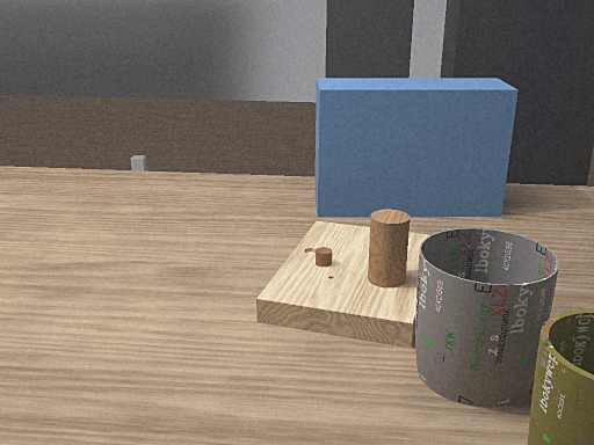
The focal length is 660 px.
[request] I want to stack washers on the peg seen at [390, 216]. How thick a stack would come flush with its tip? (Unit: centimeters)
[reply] 5.5
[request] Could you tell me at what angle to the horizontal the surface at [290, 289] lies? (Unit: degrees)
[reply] 0
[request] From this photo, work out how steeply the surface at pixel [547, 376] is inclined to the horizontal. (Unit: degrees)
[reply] 89
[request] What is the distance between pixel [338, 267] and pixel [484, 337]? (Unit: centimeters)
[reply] 18.1
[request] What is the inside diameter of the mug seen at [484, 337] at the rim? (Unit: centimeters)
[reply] 8.3
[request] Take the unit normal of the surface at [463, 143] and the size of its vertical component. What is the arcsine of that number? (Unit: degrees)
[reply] 0
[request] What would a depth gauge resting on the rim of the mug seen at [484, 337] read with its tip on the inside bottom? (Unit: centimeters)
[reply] 8.3
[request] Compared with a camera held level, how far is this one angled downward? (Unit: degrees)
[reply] 22
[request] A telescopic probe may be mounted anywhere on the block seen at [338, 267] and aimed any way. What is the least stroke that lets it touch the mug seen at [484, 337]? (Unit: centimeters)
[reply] 0.7
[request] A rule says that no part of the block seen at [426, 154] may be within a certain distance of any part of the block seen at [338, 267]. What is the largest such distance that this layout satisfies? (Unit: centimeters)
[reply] 6.1
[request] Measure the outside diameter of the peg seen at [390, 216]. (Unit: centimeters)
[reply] 3.0
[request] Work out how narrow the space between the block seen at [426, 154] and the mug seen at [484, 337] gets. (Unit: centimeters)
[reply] 20.4
